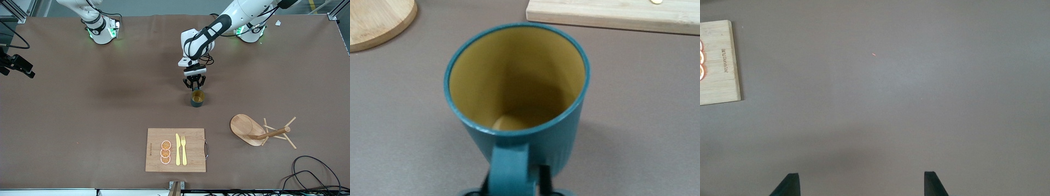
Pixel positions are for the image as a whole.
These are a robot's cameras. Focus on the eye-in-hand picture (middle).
**Question:** Is the breadth of the cup @ (520, 88) smaller than 3 centimeters?
**Answer:** no

**Question:** From end to end, how long is the cup @ (520, 88)?
**Answer:** 11.2 centimeters

**Question:** Which one is closer up, the loop handle @ (511, 181) or the cup @ (520, 88)?
**Answer:** the loop handle

